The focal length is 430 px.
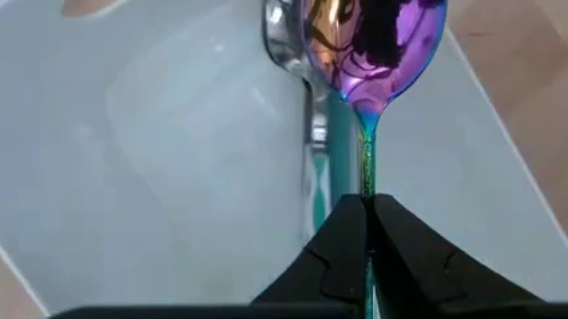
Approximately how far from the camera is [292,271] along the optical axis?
69 millimetres

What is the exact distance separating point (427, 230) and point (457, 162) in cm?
11.0

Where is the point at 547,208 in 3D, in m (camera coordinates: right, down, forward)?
(0.116, 0.022, 0.182)

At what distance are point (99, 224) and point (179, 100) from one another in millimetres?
68

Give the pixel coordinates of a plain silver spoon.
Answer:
(288, 2)

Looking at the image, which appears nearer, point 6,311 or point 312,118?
point 312,118

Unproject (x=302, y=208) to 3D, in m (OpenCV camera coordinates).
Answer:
(0.008, 0.021, 0.185)

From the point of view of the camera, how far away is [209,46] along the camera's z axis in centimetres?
17.7

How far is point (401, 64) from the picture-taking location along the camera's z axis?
0.09 m

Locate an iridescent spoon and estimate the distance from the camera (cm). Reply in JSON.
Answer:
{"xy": [374, 2], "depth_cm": 8.8}

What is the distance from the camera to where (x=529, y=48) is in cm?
17.1

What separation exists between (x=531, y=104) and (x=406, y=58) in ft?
0.37

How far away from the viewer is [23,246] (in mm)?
205

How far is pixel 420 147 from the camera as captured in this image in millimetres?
179

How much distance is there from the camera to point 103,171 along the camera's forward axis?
7.70 inches

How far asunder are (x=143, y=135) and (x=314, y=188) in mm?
76

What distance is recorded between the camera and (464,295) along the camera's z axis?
58mm

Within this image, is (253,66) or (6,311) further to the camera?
(6,311)
